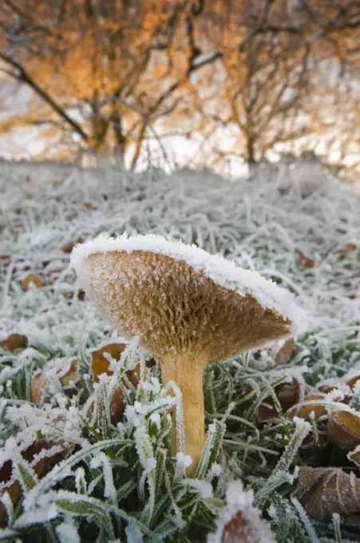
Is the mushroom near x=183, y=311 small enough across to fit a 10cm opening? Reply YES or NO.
YES.
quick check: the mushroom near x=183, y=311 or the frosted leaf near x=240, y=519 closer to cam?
The frosted leaf.
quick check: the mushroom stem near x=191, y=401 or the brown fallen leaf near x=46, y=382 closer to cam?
The mushroom stem.
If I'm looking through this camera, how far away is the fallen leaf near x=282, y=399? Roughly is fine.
23cm.
